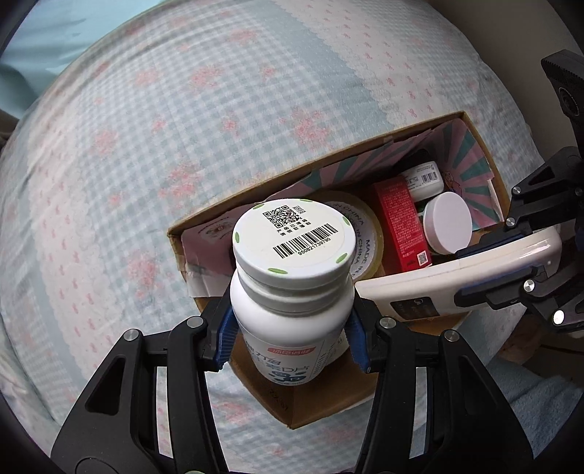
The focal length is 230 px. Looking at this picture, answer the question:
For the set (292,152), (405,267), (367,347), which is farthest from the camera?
(292,152)

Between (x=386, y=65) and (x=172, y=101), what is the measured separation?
1.103ft

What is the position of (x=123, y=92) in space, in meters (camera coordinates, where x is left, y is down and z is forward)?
(0.266, -0.210, 0.232)

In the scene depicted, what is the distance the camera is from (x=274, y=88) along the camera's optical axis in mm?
251

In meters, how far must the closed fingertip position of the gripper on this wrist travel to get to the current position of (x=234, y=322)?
0.045

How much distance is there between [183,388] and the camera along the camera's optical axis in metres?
0.047

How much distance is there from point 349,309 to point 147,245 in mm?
224

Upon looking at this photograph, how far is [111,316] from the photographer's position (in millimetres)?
195

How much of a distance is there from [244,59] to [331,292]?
329 mm

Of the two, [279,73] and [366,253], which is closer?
[366,253]

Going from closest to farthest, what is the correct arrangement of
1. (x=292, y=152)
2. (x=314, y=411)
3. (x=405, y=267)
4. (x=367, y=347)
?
1. (x=367, y=347)
2. (x=314, y=411)
3. (x=405, y=267)
4. (x=292, y=152)

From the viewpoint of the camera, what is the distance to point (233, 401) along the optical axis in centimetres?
19.6

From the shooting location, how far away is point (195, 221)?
0.134 metres

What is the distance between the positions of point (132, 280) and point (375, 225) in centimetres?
27.0

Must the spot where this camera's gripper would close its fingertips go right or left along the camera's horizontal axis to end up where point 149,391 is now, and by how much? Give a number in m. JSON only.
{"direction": "left", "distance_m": 0.052}

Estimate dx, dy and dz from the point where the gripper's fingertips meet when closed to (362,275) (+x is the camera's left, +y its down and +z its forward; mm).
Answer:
(-66, 13, 66)

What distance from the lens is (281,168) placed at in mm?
237

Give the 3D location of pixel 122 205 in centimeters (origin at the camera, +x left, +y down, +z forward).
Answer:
(20.6, -2.4, 21.5)

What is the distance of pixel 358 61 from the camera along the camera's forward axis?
0.272 m

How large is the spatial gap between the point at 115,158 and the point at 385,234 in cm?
34.2

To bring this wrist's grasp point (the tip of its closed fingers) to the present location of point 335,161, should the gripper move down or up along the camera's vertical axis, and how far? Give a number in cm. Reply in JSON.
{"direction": "up", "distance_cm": 8.0}

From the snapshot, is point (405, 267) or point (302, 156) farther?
point (302, 156)

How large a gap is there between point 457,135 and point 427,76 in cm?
20.4

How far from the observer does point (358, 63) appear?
10.68 inches

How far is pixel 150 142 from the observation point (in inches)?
8.95

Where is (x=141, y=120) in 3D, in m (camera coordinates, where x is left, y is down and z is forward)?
(0.203, -0.141, 0.230)

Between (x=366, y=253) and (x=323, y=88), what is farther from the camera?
(x=323, y=88)
